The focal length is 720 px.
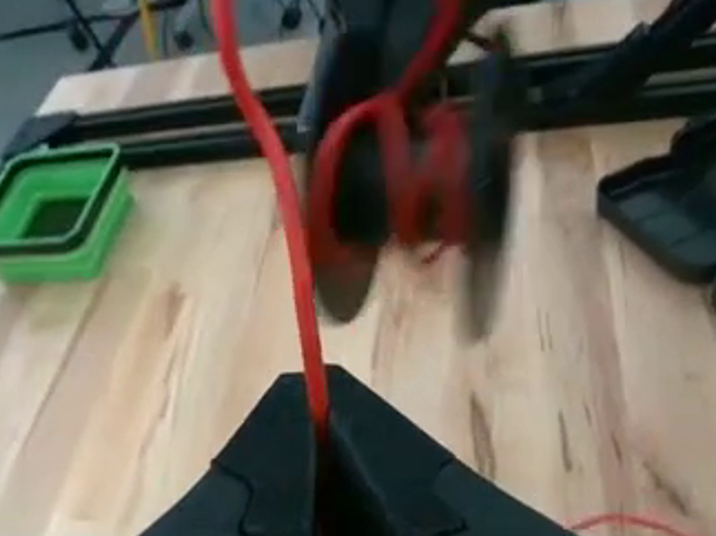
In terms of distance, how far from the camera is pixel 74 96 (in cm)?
74.1

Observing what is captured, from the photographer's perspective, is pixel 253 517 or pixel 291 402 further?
pixel 291 402

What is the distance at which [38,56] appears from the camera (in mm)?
2509

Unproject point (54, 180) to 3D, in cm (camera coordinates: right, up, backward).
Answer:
(-26.0, 7.5, -58.6)

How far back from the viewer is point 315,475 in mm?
76

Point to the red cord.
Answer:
[300,295]

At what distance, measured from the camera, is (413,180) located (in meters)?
0.149

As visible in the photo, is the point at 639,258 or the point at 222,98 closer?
the point at 639,258

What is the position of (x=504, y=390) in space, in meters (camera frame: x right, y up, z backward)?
(0.078, -0.067, -0.407)

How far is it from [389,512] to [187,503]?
1.8cm

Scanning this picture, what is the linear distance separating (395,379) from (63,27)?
2683mm

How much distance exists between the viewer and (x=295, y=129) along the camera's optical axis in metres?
0.577

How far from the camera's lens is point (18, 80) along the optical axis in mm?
2418

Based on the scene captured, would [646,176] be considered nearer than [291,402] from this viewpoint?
No

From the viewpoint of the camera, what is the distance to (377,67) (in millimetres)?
169

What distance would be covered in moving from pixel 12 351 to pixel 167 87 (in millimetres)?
322

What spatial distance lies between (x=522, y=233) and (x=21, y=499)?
0.356 meters

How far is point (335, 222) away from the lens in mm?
148
